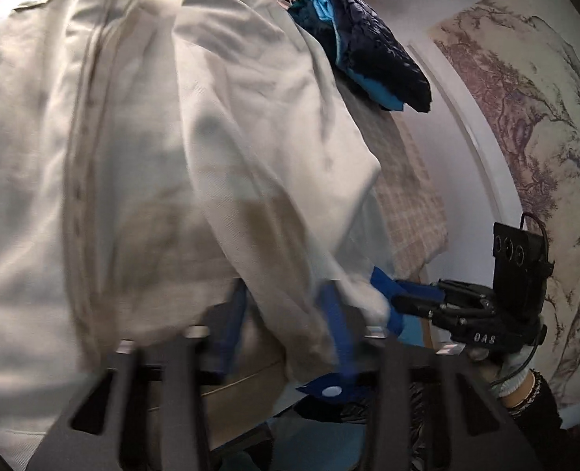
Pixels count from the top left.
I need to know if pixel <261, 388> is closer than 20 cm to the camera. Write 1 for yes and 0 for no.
1
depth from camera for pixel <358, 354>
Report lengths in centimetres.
About 7.5 cm from the camera.
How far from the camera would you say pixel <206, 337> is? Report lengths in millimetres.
About 80 mm.
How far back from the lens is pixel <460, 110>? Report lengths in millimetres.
865 mm from the camera.
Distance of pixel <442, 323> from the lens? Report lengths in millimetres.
162 mm.
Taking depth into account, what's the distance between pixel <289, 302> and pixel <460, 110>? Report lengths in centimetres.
About 128.8 cm apart.
